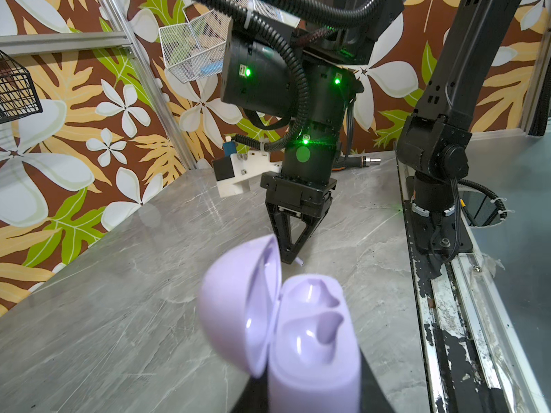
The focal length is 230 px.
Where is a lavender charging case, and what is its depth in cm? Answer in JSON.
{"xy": [286, 329], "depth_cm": 6.3}
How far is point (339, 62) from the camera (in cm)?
21.3
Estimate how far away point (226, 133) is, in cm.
78.6
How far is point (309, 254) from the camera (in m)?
0.39
